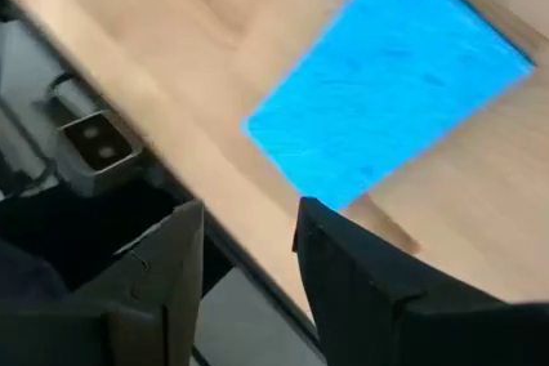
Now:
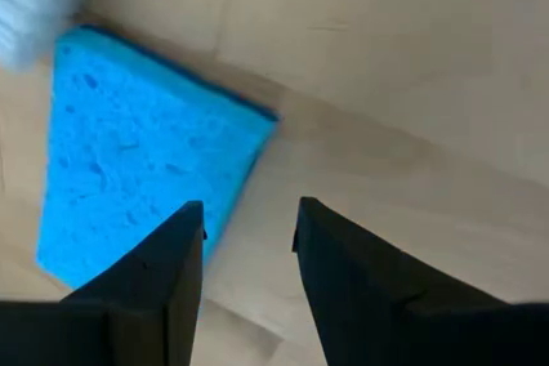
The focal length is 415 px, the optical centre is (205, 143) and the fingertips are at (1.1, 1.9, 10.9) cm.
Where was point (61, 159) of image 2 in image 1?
[328, 46]
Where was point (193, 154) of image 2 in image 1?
[457, 69]
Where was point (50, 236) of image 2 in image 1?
[272, 107]
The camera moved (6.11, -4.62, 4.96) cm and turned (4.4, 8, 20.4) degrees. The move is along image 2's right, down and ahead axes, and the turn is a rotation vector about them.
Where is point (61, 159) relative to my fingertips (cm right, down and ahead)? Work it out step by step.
In image 1: (328, 46)
Lens distortion: small
Without the rotation = (328, 46) rotated by (-4.4, -8, -20.4) degrees = (233, 55)
Parallax in x = 233 - 61 = 172 px
Pixels from centre = 233 - 205 = 28 px
Depth = (focal length × move right - pixels from centre × move ahead) / parallax = (415 × 6.11 - 28 × 4.96) / 172 = (2535.65 - 138.88) / 172 = 2396.77 / 172 = 13.9 cm
Right of the camera = (x - centre x) × depth / focal length = (61 - 205) × 13.9 / 415 = -4.8 cm
Down from the camera = (y - centre y) × depth / focal length = (159 - 143) × 13.9 / 415 = 0.5 cm
Offset = (right, down, depth) - fingertips = (-4.8, 0.5, 13.9) - (1.1, 1.9, 10.9) = (-5.9, -1.4, 3.0) cm
Between the fingers? no
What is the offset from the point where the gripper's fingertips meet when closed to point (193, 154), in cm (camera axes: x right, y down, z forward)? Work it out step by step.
In image 1: (457, 69)
Lens distortion: small
Without the rotation = (457, 69) rotated by (-4.4, -8, -20.4) degrees = (349, 38)
Parallax in x = 349 - 193 = 156 px
Pixels from centre = 349 - 205 = 144 px
Depth = (focal length × move right - pixels from centre × move ahead) / parallax = (415 × 6.11 - 144 × 4.96) / 156 = (2535.65 - 714.24) / 156 = 1821.41 / 156 = 11.7 cm
Right of the camera = (x - centre x) × depth / focal length = (193 - 205) × 11.7 / 415 = -0.3 cm
Down from the camera = (y - centre y) × depth / focal length = (154 - 143) × 11.7 / 415 = 0.3 cm
Offset = (right, down, depth) - fingertips = (-0.3, 0.3, 11.7) - (1.1, 1.9, 10.9) = (-1.4, -1.6, 0.8) cm
Between the fingers? maybe
